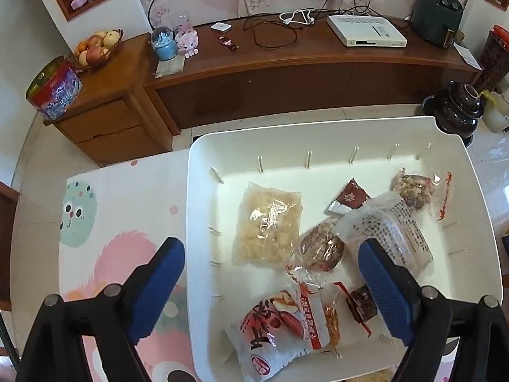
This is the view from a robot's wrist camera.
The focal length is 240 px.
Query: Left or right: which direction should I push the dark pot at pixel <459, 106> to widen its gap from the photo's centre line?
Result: right
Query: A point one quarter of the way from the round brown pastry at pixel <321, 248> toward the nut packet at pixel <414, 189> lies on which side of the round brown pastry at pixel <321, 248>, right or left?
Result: right
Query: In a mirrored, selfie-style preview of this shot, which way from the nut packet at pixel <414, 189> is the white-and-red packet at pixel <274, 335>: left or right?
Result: right
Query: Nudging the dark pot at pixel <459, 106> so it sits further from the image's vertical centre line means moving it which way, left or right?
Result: right
